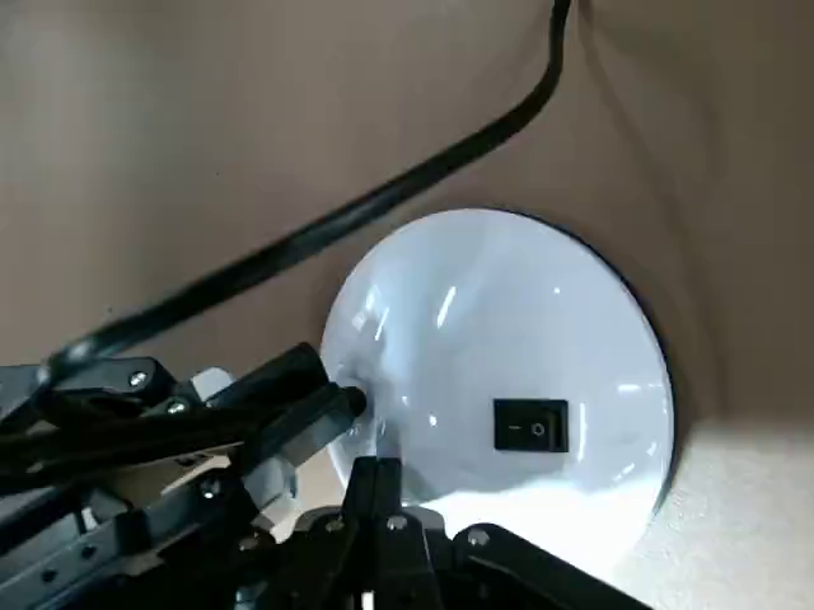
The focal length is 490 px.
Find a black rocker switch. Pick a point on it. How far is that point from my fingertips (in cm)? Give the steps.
Where the fingertips would meet: pixel (381, 479), depth ≈ 15.6 cm
Black rocker switch: pixel (531, 425), depth ≈ 16.4 cm
Forward = object depth - fingertip depth = 16.4 - 15.6 = 0.8 cm
Right of the fingertips ≈ 4.9 cm
Down from the fingertips ≈ -1.5 cm
Total distance = √(forward² + right² + down²) = √(0.8² + 4.9² + (-1.5)²) = 5.2 cm
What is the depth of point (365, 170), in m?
0.215
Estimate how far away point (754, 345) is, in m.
0.142
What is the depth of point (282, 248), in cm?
19.1
